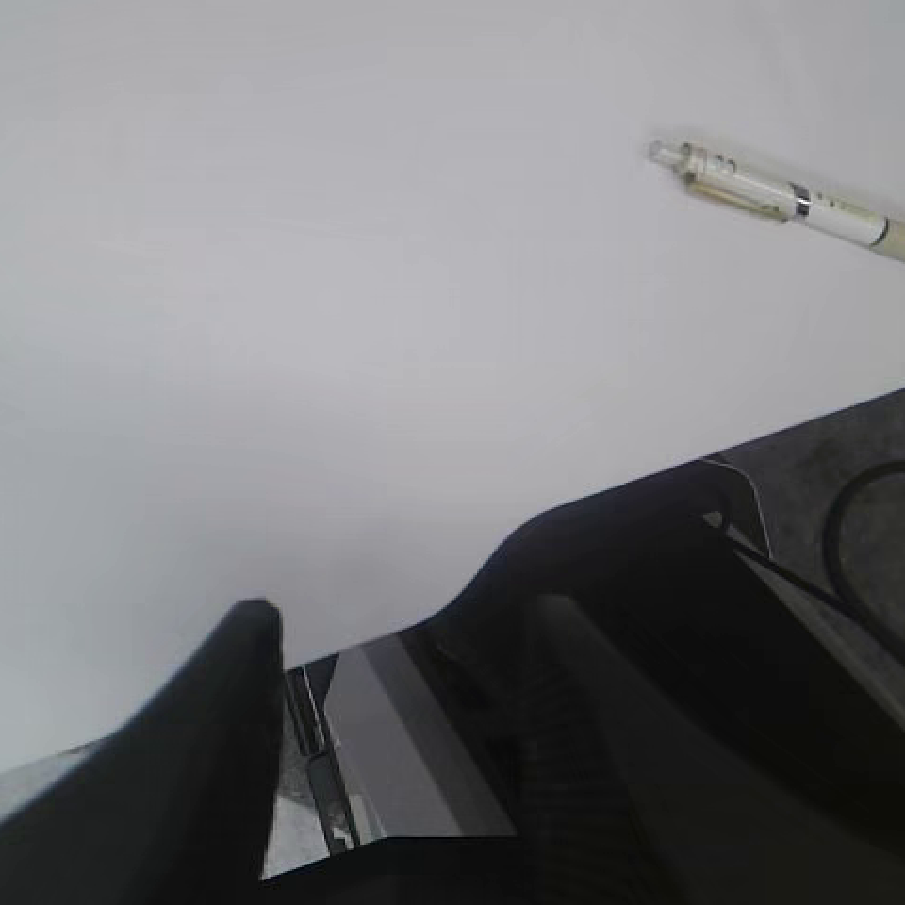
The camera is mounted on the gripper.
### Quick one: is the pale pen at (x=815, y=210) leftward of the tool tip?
no

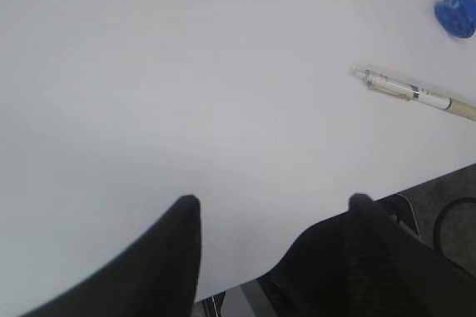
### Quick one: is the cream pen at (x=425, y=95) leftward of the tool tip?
no

